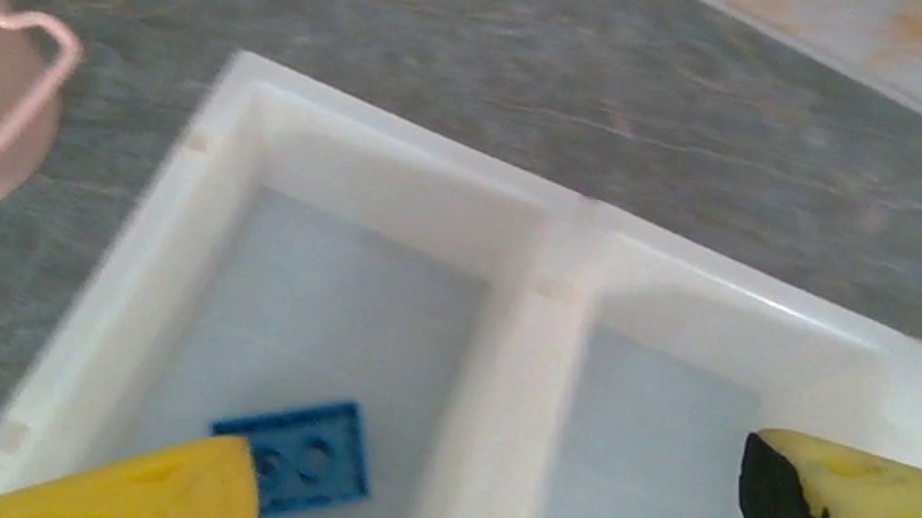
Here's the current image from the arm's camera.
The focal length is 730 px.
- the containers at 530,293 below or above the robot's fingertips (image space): above
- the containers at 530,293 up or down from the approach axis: down
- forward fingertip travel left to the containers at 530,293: 115 mm
